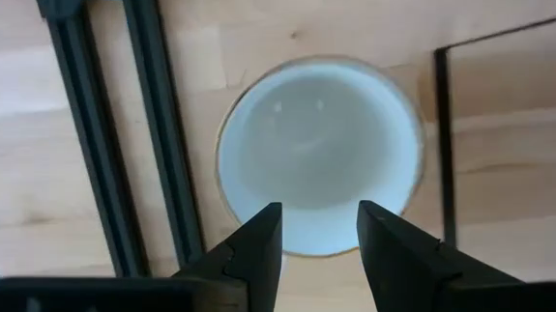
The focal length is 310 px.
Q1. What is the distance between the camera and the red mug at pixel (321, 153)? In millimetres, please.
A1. Approximately 242 mm.

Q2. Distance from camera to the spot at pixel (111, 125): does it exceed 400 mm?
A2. no

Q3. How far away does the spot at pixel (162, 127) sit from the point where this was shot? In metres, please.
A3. The depth is 0.261 m.

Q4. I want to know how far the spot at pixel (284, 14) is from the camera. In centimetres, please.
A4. It's 24.8 cm away.

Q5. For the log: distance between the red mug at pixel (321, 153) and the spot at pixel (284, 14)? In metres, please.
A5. It comes to 0.114 m.

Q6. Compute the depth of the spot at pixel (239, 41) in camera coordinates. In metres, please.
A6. Depth: 0.252 m.

